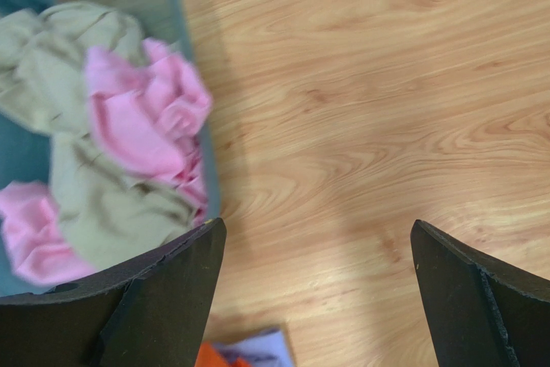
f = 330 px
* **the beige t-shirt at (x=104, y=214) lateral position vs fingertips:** 20.0 centimeters to the left
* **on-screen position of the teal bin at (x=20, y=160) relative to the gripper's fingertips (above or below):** above
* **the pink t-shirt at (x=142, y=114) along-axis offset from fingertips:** 12.2 centimeters
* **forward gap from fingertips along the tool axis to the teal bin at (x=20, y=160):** 16.4 centimeters
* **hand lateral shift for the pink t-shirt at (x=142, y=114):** 13.7 centimeters to the left
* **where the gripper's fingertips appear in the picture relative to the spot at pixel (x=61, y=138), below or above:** below
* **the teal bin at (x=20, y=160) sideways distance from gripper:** 32.5 centimeters to the left
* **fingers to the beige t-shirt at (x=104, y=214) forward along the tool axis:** 9.3 centimeters
